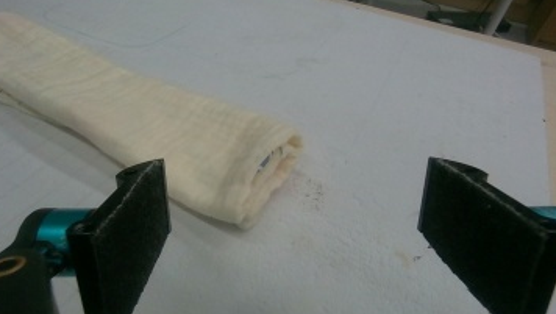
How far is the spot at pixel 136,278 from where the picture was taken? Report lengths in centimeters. ~7.6 cm.
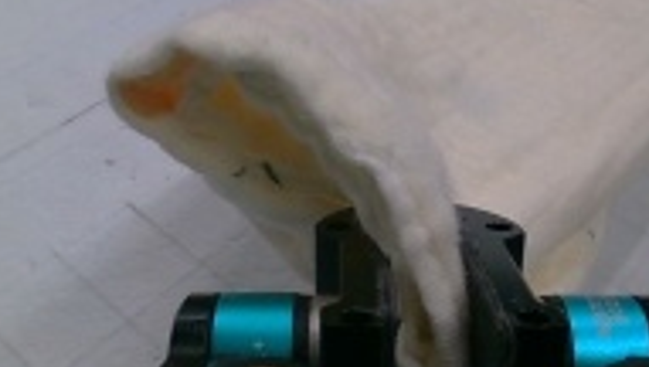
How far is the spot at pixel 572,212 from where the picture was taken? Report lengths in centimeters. ~16.4 cm.
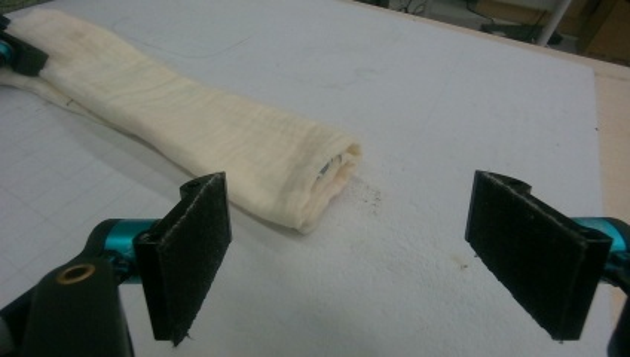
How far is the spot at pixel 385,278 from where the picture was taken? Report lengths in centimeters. ~16.1 cm.
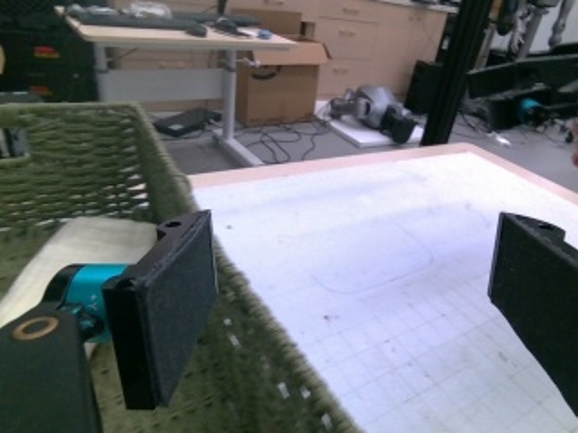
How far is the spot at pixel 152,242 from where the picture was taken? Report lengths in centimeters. ~33.9 cm.
